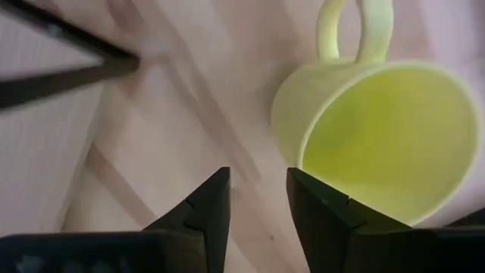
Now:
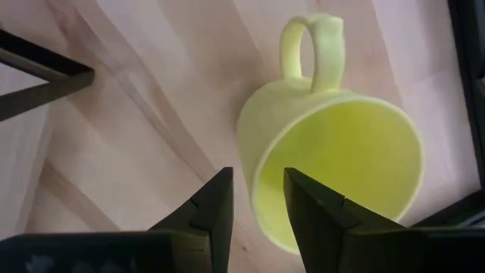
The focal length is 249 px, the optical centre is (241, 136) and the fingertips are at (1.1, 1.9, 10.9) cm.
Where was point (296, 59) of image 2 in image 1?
[333, 38]
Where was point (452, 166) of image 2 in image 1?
out of view
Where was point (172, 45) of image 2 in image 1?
[214, 29]
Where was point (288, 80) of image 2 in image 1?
[325, 59]
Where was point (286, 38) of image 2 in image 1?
[324, 12]
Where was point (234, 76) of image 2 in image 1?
[270, 59]
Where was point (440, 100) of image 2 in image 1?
out of view
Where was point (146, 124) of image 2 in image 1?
[186, 111]
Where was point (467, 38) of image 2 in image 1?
out of view
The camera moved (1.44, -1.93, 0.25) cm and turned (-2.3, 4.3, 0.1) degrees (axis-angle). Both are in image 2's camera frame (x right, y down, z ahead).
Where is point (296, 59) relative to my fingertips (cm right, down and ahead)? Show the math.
Same point in image 1: (333, 38)
Lens distortion: small
With the camera's turn undone = (333, 38) rotated by (2.3, -4.3, -0.1) degrees = (313, 29)
Shift in y = 29 − 59 = -30 px
Pixels from centre = 29 − 136 = -107 px
Depth = (focal length × move down − pixels from centre × move ahead) ÷ shift = (249 × (-1.93) − (-107) × 0.25) ÷ (-30) = (-480.57 − (-26.75)) ÷ (-30) = -453.82 ÷ (-30) = 15.1 cm
Right of the camera = (x − centre x) × depth ÷ focal length = (296 − 241) × 15.1 ÷ 249 = 3.3 cm
Down from the camera = (y − centre y) × depth ÷ focal length = (59 − 136) × 15.1 ÷ 249 = -4.7 cm
From the fingertips = (right, down, depth) − fingertips = (3.3, -4.7, 15.1) − (1.1, 1.9, 10.9) = (2.2, -6.6, 4.2) cm
Between the fingers? no
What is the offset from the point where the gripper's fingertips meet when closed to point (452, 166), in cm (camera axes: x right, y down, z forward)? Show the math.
Same point in image 1: out of view, so can't triangulate
Estimated depth ≈ 22.9 cm
Right of the camera ≈ 19.7 cm
Down from the camera ≈ 2.8 cm
From the fingertips = (right, down, depth) − fingertips = (19.7, 2.8, 22.9) − (1.1, 1.9, 10.9) = (18.6, 0.9, 12.0) cm
Between the fingers? no
